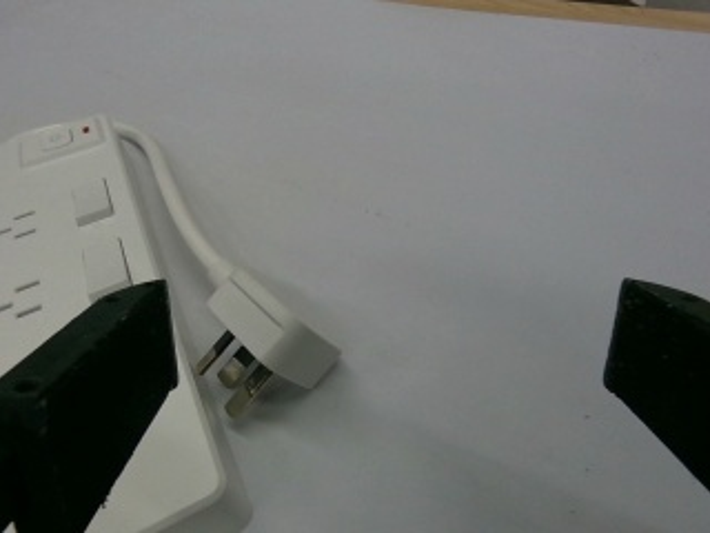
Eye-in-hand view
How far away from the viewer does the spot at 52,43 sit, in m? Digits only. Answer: 0.385
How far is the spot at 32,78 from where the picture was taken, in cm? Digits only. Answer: 34.0
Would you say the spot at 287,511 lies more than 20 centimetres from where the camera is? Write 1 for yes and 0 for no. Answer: 0
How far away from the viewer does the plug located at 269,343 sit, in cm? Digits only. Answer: 13.6
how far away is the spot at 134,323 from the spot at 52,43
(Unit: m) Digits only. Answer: 0.417
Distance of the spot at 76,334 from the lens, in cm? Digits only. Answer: 7.2
